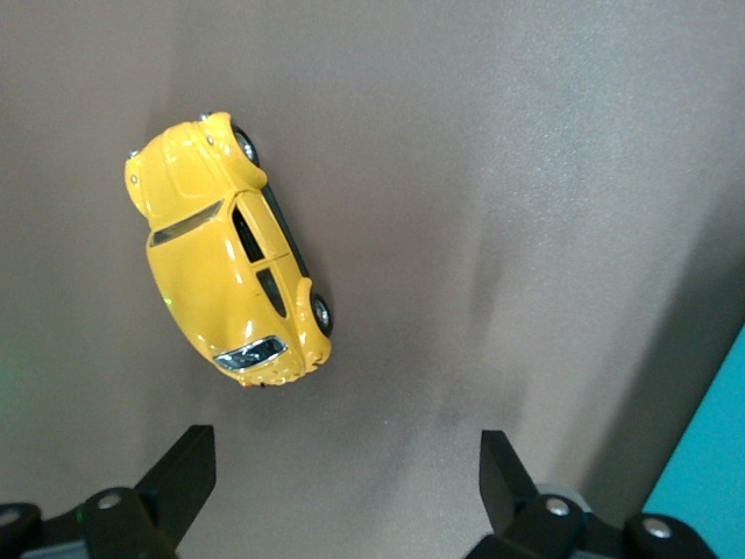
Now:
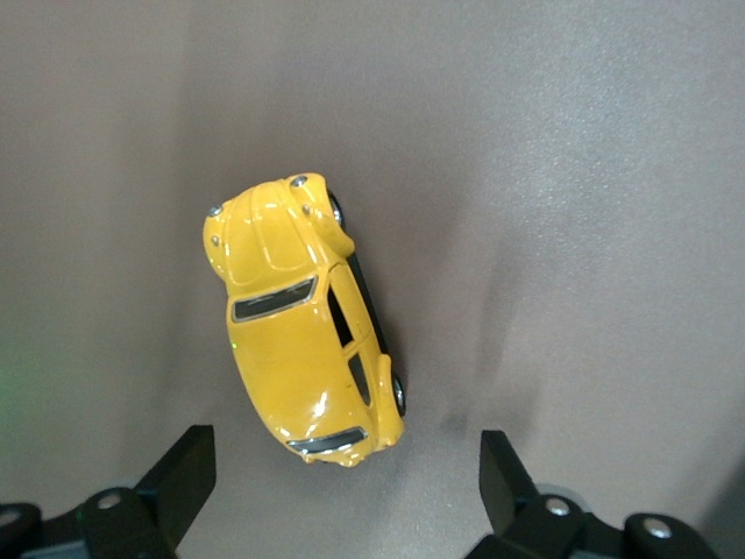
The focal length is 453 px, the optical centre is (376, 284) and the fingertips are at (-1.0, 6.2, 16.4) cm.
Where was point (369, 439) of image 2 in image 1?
[291, 352]
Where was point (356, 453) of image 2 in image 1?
[285, 368]
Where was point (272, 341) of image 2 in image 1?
[184, 259]
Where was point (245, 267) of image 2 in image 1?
[160, 199]
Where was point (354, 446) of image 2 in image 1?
[278, 358]
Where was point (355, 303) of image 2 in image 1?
[267, 226]
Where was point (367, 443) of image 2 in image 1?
[290, 356]
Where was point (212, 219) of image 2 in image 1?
[131, 161]
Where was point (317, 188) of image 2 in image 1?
[220, 122]
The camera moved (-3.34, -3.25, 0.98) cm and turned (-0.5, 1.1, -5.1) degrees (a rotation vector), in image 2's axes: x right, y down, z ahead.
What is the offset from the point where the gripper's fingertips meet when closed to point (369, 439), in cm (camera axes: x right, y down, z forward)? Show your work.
Match in image 1: (291, 352)
Lens distortion: small
Without the rotation = (291, 352) rotated by (0.5, -1.1, 5.1) degrees = (277, 340)
Shift in y = 340 − 439 = -99 px
Pixels from centre = 340 − 284 = 56 px
Depth = (focal length × move down − pixels from centre × move ahead) ÷ shift = (453 × (-3.25) − 56 × 0.98) ÷ (-99) = (-1472.25 − 54.88) ÷ (-99) = -1527.13 ÷ (-99) = 15.4 cm
Right of the camera = (x − centre x) × depth ÷ focal length = (369 − 376) × 15.4 ÷ 453 = -0.2 cm
Down from the camera = (y − centre y) × depth ÷ focal length = (439 − 284) × 15.4 ÷ 453 = 5.3 cm
From the fingertips = (right, down, depth) − fingertips = (-0.2, 5.3, 15.4) − (-1.0, 6.2, 16.4) = (0.8, -0.9, -1.0) cm
Between the fingers? yes
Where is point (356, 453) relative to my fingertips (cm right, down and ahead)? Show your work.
Match in image 1: (285, 368)
Lens distortion: small
Without the rotation = (285, 368) rotated by (0.5, -1.1, 5.1) degrees = (269, 355)
Shift in y = 355 − 453 = -98 px
Pixels from centre = 355 − 284 = 71 px
Depth = (focal length × move down − pixels from centre × move ahead) ÷ shift = (453 × (-3.25) − 71 × 0.98) ÷ (-98) = (-1472.25 − 69.58) ÷ (-98) = -1541.83 ÷ (-98) = 15.7 cm
Right of the camera = (x − centre x) × depth ÷ focal length = (356 − 376) × 15.7 ÷ 453 = -0.7 cm
Down from the camera = (y − centre y) × depth ÷ focal length = (453 − 284) × 15.7 ÷ 453 = 5.9 cm
From the fingertips = (right, down, depth) − fingertips = (-0.7, 5.9, 15.7) − (-1.0, 6.2, 16.4) = (0.3, -0.3, -0.7) cm
Between the fingers? yes
